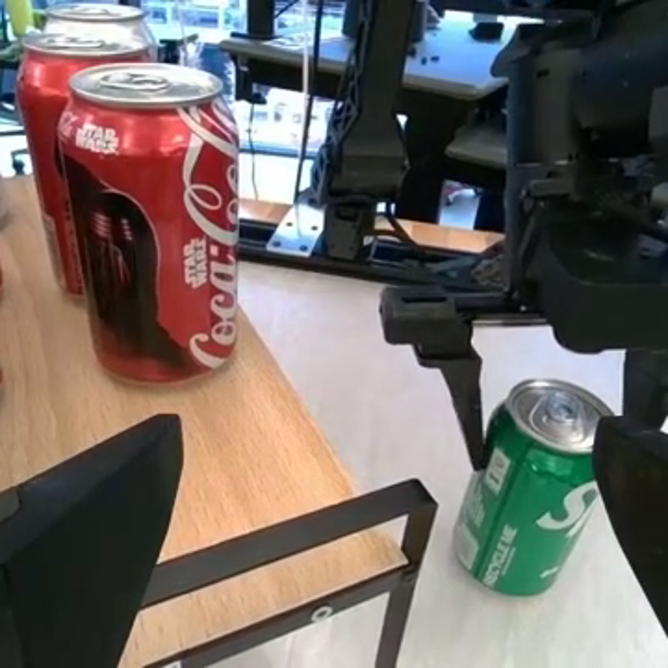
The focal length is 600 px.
Moving from the red Coca-Cola can @ <149, 130> to the green can @ <533, 492>, does the horizontal pixel coordinate increase? Answer: Yes
If the red Coca-Cola can @ <149, 130> were nudged slightly to the right from the camera's view, would the red Coca-Cola can @ <149, 130> and the green can @ <533, 492> end up further apart or closer together? Answer: Closer together
Which of the green can @ <533, 492> or the red Coca-Cola can @ <149, 130> sits with a smaller gap to the image's lower border? Answer: The green can
If your eyes travel down the frame, which of the red Coca-Cola can @ <149, 130> or the green can @ <533, 492> is the final one they meet? Answer: The green can
